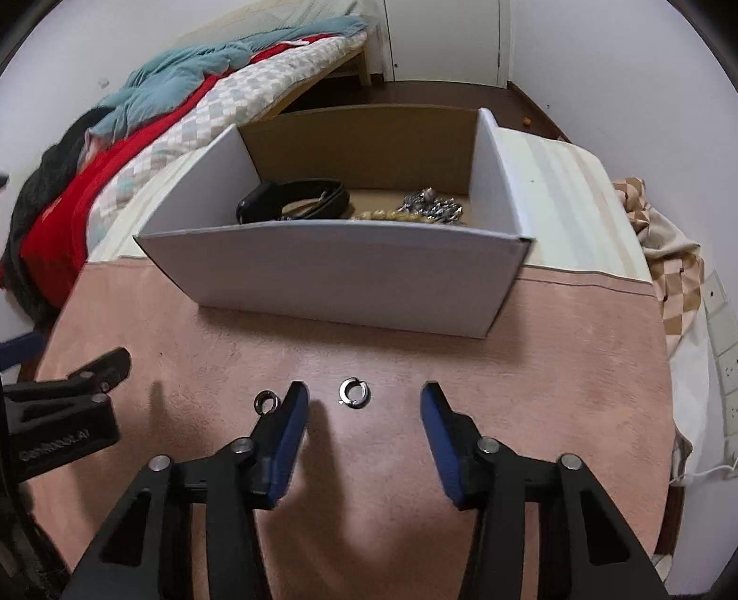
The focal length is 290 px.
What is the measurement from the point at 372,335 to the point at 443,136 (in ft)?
0.444

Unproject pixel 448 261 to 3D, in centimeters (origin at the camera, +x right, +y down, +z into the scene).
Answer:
(2.7, -1.3, 9.7)

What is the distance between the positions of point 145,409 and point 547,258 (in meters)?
0.277

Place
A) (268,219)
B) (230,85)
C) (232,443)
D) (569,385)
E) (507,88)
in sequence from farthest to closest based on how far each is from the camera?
(507,88)
(230,85)
(268,219)
(569,385)
(232,443)

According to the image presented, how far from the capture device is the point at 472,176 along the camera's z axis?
180 millimetres

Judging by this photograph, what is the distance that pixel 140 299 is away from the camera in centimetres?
18.8

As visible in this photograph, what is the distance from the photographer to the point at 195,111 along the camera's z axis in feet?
1.473

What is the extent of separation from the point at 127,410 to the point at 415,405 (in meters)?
0.187

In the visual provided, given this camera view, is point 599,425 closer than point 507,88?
Yes

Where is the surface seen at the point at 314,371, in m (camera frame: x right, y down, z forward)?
(-0.027, 0.036, 0.140)

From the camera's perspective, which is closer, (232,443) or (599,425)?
(232,443)

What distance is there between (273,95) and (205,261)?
68.6 cm

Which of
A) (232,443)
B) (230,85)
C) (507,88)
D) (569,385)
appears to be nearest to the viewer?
(232,443)

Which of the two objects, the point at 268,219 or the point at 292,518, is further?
the point at 268,219

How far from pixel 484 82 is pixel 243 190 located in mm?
2359

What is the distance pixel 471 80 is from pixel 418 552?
2.502m

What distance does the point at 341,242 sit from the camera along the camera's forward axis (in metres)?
0.099

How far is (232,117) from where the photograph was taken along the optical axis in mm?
466

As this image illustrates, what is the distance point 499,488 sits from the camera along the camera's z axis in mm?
55

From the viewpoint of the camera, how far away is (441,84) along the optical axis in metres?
1.675

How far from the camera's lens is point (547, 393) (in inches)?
4.68

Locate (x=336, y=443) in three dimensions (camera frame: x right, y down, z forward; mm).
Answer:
(-15, 64, 120)

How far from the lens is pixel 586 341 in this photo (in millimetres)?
129
